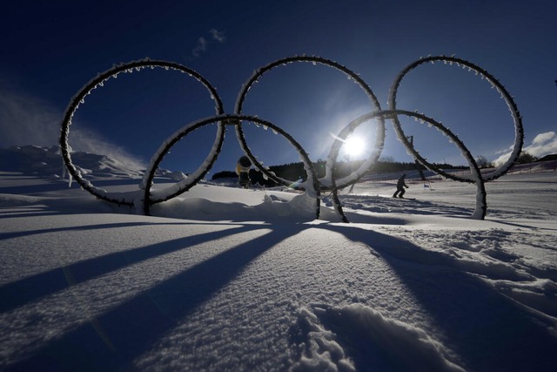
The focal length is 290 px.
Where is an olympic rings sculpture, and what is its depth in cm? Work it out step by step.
Location: (311, 171)
Endpoints: (60, 139), (523, 132)
Size in the image = sqrt((523 - 60)^2 + (139 - 132)^2) = 463 px
Actual size ≈ 600.4 cm
Depth = focal length * actual size / size in the image = 290 * 600.4 / 463 = 376.1 cm
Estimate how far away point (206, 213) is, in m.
3.27
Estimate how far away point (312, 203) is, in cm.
348.4
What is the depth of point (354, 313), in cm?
114.2
